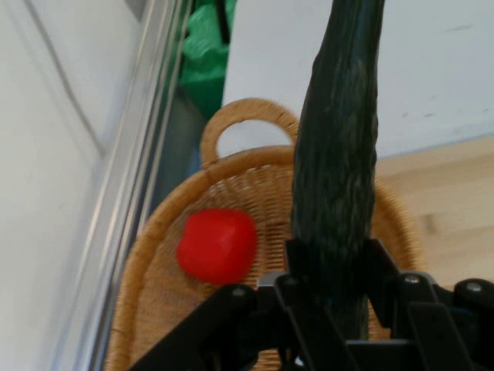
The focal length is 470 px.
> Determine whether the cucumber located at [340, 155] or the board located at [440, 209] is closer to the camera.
The cucumber
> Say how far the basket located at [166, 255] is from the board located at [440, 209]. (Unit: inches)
10.5 inches
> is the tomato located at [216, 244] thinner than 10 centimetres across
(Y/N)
Y
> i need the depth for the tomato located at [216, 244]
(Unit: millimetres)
415 millimetres
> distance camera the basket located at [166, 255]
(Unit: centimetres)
46.6 centimetres
